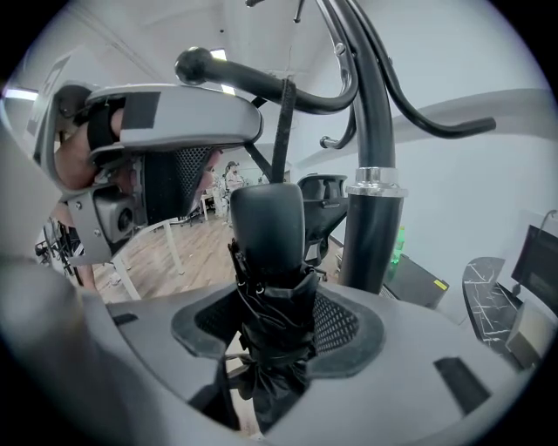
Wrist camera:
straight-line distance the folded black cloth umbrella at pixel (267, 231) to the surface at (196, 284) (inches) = 63.5
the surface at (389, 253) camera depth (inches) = 3.7
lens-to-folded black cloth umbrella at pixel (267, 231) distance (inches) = 3.4
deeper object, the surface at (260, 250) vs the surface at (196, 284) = surface at (196, 284)
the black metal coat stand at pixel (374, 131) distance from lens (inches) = 3.0
